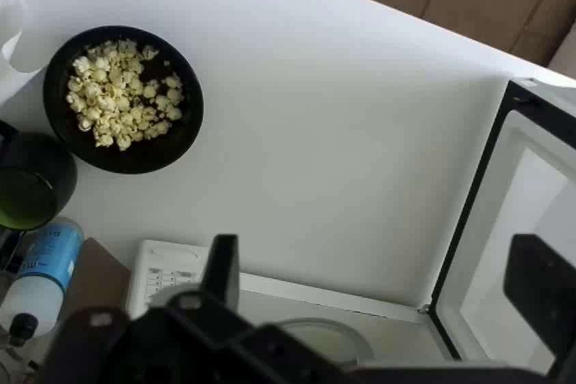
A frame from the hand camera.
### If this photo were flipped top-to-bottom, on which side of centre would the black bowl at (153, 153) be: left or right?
left

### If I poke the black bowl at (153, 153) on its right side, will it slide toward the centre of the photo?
no

